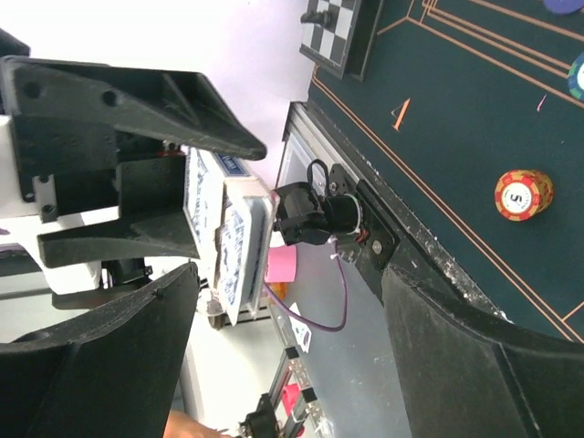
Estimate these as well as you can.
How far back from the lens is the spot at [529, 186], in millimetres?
298
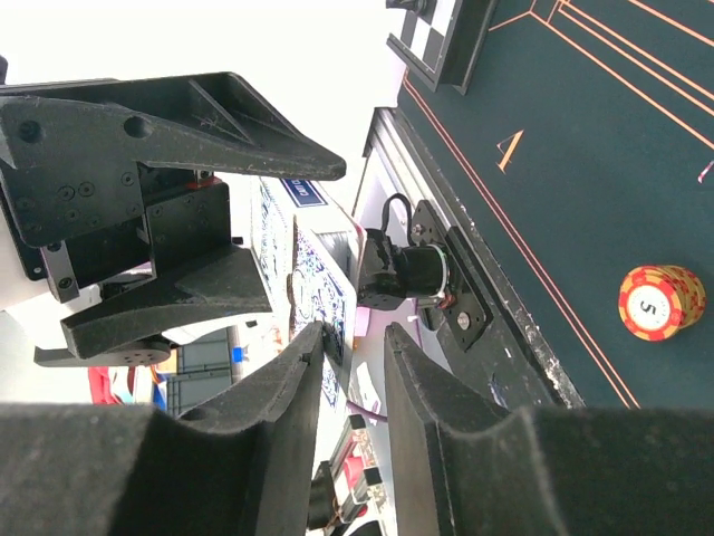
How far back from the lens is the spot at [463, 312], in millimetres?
498
